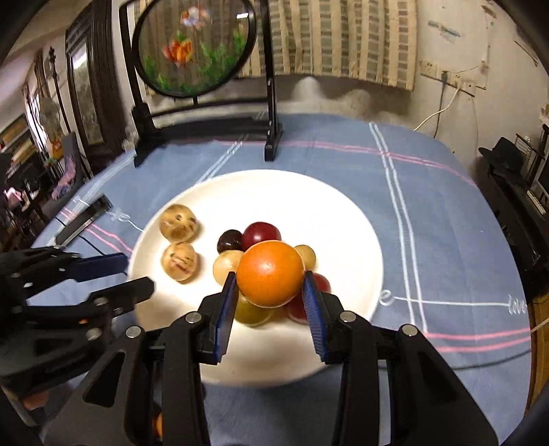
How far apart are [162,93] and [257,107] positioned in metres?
0.701

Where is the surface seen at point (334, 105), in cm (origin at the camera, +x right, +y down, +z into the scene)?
(30.6, -57.3, 87.4)

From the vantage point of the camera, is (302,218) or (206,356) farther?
(302,218)

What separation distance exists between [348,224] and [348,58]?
858 mm

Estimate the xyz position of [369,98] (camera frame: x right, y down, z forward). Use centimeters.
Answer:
(45.6, -58.7, 78.3)

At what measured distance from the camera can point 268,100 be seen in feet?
1.171

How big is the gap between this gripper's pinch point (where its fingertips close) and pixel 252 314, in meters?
0.039

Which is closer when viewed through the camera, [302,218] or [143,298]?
[143,298]

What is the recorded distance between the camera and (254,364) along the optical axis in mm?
136

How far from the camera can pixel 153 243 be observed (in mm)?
219

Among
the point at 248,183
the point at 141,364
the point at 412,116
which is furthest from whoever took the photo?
the point at 412,116

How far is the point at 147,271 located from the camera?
7.66 inches

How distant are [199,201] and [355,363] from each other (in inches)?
10.18

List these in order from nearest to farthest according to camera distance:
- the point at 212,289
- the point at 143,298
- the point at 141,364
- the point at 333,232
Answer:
1. the point at 141,364
2. the point at 143,298
3. the point at 212,289
4. the point at 333,232

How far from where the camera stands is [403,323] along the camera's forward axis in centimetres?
14.8

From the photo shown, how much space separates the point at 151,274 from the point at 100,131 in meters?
1.582

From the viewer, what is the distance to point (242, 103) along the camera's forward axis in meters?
0.378

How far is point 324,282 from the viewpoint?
0.508 ft

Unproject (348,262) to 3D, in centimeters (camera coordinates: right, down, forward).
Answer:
(7.6, 3.9, 19.8)

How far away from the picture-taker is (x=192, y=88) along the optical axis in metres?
0.362

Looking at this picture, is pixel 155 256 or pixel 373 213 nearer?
pixel 155 256

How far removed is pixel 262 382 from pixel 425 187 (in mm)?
338

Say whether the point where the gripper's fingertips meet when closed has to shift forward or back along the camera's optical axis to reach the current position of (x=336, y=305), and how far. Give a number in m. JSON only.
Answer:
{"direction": "back", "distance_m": 0.044}

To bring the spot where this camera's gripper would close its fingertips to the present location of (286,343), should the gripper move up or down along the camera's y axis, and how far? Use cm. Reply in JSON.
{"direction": "down", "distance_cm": 6.1}

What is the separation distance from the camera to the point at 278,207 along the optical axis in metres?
0.265

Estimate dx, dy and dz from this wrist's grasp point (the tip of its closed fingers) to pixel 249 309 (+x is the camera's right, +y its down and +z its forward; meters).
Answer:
(-0.017, 0.027, 0.018)

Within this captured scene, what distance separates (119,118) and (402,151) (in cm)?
169.7
